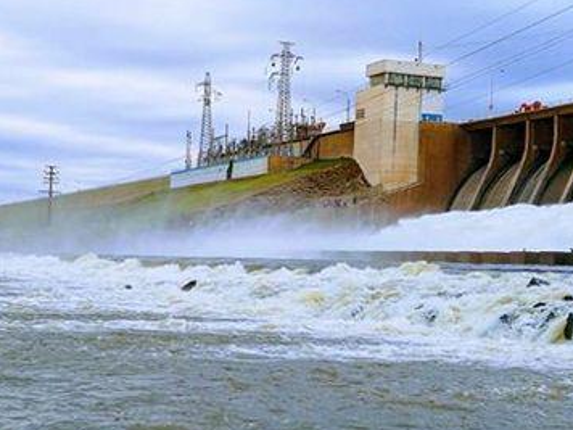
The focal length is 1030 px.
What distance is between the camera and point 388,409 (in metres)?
9.46

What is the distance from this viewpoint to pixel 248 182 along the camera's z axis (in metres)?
75.0

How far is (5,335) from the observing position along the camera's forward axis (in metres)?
15.9

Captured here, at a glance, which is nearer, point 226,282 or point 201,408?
point 201,408

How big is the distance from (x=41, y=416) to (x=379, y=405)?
10.4 ft

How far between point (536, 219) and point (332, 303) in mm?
18915

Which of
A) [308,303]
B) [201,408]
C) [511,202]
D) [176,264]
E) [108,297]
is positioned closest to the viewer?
[201,408]

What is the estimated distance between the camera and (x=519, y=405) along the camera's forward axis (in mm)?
10030

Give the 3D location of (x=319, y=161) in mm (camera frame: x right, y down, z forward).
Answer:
(2203, -3619, 71551)

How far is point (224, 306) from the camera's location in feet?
82.3

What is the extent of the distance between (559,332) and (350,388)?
624cm

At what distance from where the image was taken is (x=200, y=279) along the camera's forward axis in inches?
1282

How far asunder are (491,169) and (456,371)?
139ft

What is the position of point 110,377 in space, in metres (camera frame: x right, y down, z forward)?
(-1.94, 1.79, 11.18)

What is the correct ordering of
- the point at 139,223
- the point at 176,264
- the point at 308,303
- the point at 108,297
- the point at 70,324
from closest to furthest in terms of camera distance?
the point at 70,324 → the point at 308,303 → the point at 108,297 → the point at 176,264 → the point at 139,223

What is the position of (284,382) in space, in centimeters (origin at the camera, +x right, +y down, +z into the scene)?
(-3, 182, 1117)

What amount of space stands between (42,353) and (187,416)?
527cm

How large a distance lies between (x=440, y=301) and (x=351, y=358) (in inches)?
238

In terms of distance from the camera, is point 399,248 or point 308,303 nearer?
point 308,303

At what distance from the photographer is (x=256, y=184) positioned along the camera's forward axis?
71.7m

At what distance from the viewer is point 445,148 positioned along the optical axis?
192 ft

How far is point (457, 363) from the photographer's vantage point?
44.3ft

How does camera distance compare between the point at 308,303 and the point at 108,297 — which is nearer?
the point at 308,303
